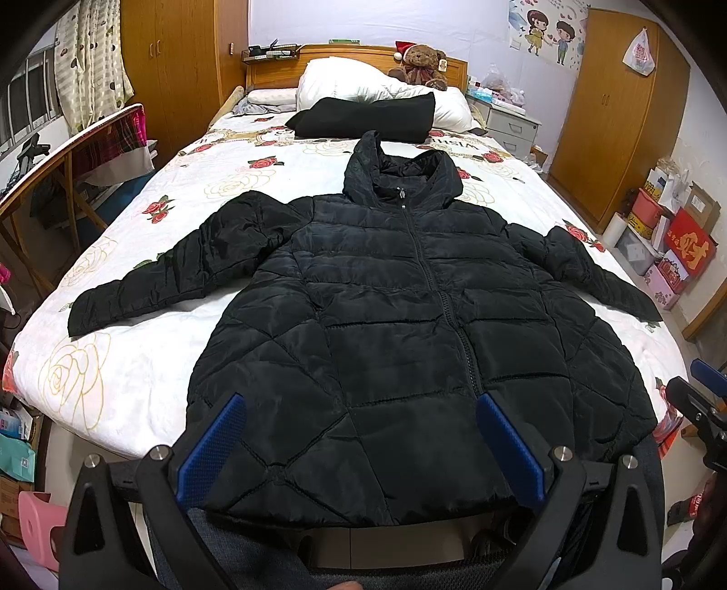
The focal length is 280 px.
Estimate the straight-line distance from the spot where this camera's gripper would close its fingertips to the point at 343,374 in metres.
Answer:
0.108

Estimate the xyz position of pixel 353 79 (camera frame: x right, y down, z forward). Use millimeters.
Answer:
(-26, -1074, 965)

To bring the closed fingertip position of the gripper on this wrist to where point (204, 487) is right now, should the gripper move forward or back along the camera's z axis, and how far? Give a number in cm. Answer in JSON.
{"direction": "back", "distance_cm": 6.5}

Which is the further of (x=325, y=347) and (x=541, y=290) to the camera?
(x=541, y=290)

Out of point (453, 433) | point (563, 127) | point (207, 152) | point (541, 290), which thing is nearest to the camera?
point (453, 433)

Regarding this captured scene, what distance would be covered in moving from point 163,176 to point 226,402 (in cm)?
98.7

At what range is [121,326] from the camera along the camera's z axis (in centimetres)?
29.8

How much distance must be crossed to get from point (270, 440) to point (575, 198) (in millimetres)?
2460

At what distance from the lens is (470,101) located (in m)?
1.340

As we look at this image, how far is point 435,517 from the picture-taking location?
0.146 m

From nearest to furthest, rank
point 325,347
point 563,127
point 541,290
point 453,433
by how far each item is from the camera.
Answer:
point 453,433 < point 325,347 < point 541,290 < point 563,127

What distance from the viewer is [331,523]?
137 mm

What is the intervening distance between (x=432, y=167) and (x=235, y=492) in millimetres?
662

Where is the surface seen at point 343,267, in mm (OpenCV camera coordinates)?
(-19, -54, 344)

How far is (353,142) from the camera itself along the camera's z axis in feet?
2.787

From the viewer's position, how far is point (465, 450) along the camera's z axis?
17.7 centimetres

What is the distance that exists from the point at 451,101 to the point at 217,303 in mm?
1391

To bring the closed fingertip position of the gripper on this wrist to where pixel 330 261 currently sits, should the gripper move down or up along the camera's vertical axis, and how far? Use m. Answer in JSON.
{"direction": "up", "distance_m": 0.097}

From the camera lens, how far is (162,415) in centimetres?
20.2

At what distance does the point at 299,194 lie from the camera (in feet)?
1.888

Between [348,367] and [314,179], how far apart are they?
1.812 feet

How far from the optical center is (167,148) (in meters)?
1.167

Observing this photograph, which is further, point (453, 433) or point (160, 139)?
point (160, 139)

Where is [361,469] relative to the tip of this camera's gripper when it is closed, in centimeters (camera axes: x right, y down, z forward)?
(0.2, 7.7, 4.3)

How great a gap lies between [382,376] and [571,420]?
0.187 m

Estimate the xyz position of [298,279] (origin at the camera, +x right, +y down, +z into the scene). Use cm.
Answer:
(-7.1, -3.7, 32.0)

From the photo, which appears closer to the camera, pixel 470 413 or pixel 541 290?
pixel 470 413
